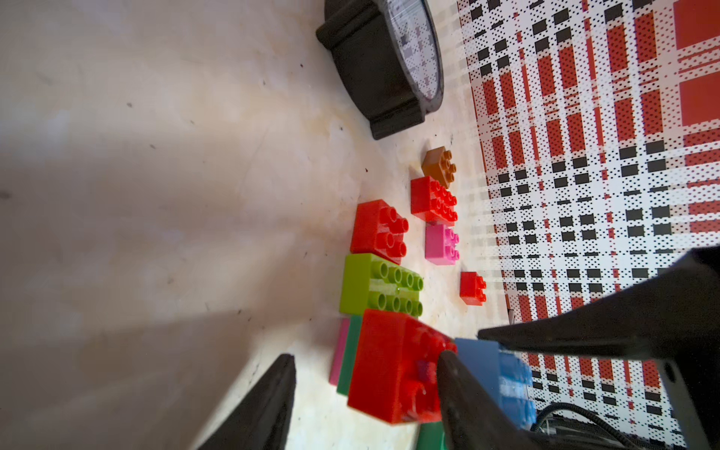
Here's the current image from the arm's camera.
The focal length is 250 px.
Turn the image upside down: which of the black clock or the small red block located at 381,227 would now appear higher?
The small red block
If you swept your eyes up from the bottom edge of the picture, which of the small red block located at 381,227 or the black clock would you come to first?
The small red block
